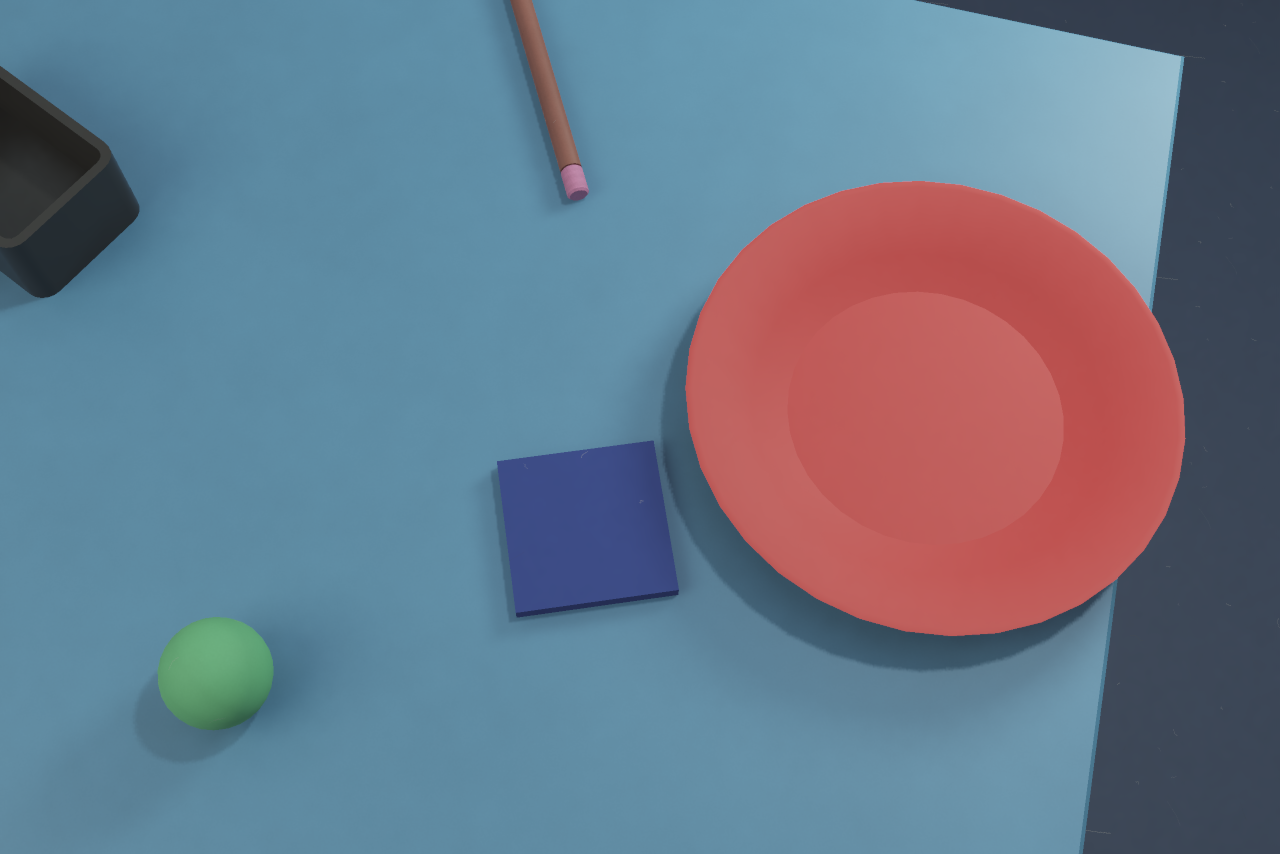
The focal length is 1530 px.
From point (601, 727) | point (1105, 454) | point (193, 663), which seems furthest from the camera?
point (1105, 454)

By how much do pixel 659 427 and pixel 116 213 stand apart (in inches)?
10.16

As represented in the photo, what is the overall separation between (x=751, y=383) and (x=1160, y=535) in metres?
0.873

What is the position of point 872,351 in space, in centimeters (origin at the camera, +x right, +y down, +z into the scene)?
(10.1, -3.3, 66.4)

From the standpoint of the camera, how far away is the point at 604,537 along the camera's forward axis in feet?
2.050

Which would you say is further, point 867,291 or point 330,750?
point 867,291

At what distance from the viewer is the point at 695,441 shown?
2.045ft

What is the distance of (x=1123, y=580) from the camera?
1.383m

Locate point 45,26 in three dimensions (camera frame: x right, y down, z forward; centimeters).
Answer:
(-28.4, -19.1, 72.9)

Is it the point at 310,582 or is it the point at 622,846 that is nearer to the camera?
the point at 622,846

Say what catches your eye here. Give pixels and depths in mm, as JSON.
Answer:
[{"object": "ball", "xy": [215, 673], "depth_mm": 564}]

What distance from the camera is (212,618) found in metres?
0.582

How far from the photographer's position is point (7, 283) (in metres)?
0.674

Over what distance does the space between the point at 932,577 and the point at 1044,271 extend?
151 millimetres

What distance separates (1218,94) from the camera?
159.8 cm

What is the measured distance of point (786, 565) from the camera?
1.981 ft

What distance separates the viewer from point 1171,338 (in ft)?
4.863

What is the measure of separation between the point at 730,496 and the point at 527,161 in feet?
0.642
